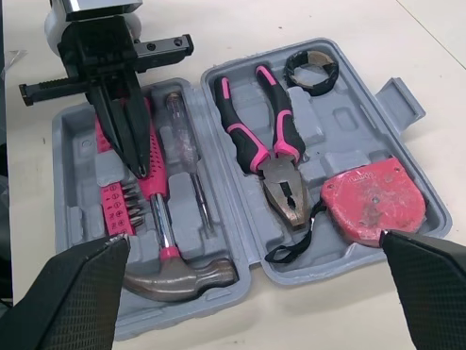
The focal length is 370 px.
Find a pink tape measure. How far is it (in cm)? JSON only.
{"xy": [368, 199], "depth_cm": 23.7}
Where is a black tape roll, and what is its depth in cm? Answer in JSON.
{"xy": [310, 70], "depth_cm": 31.3}
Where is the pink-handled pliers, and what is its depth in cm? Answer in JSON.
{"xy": [280, 173], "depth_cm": 25.7}
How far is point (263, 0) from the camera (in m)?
0.387
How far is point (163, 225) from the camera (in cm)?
24.9
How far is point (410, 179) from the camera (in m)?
0.247
